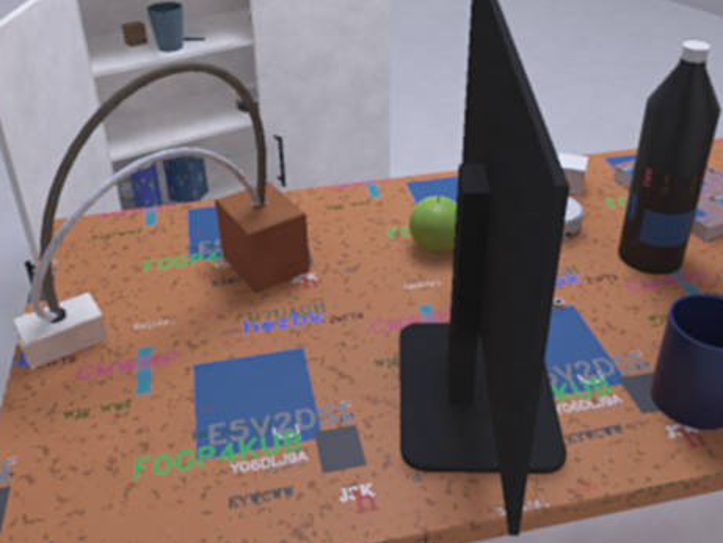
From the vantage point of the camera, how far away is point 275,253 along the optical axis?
1.013 metres

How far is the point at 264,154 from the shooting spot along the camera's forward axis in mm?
965

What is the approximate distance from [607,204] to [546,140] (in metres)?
0.772

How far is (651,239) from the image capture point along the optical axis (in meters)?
1.020

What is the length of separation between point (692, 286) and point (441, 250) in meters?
0.336

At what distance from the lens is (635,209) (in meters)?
1.017

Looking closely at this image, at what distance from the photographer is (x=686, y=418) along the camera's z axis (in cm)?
83.4

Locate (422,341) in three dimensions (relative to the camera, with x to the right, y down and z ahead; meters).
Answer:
(0.074, 0.083, 0.938)

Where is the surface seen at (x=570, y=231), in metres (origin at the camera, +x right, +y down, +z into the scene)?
(0.301, -0.058, 1.106)

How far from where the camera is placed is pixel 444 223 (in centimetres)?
105.0

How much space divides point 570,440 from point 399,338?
0.759 ft

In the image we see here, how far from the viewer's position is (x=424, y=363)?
0.908m

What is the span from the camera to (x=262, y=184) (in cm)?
99.5

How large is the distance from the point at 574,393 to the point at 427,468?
0.668 feet

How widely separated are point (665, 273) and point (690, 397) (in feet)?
0.900

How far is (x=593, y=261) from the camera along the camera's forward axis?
3.533 ft

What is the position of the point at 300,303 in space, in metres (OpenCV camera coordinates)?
(-0.080, 0.041, 1.014)
